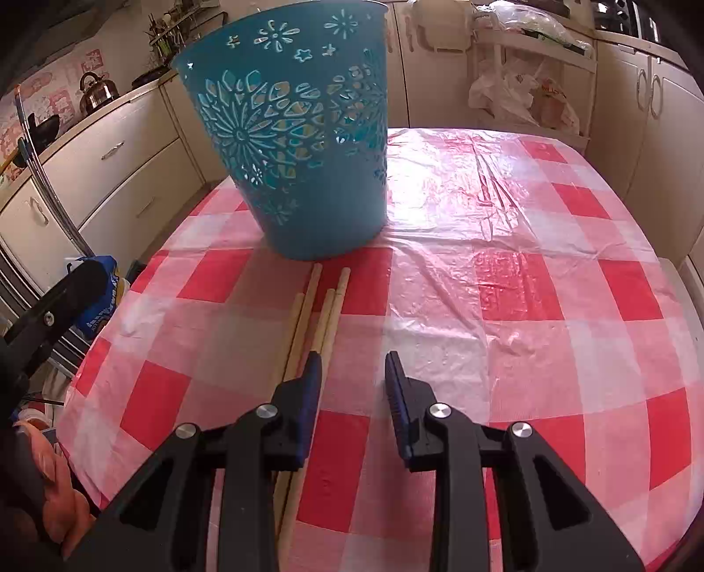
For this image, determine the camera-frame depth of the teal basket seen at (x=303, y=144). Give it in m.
0.119 m.
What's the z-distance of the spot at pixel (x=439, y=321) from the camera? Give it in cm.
14.2 cm.
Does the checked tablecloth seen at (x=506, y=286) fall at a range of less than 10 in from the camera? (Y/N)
Y.
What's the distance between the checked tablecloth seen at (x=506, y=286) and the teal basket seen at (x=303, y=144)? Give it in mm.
141 mm.
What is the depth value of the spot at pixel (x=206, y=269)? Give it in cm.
20.3 cm.
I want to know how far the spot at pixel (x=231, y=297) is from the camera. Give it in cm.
17.8 cm.
